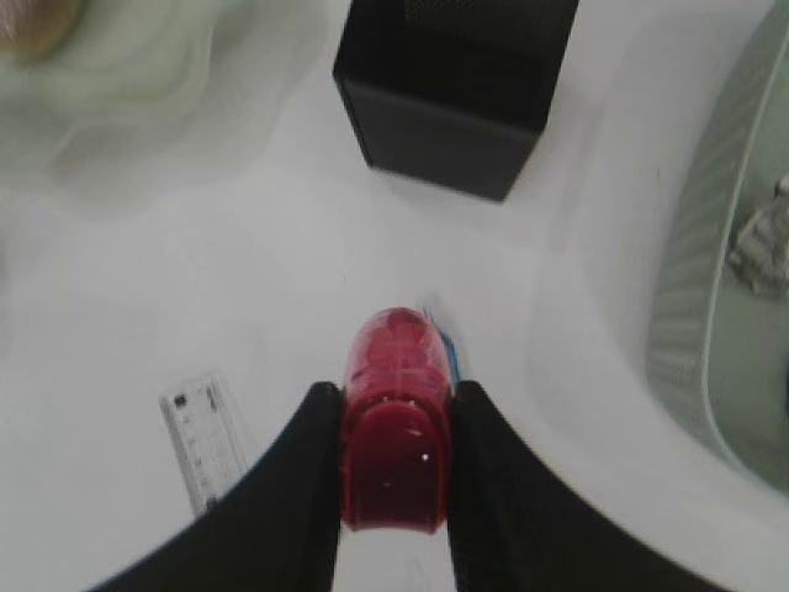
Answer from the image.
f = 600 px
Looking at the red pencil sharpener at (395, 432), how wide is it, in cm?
around 2 centimeters
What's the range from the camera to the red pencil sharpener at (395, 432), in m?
around 0.10 meters
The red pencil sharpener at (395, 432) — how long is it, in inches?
around 2 inches
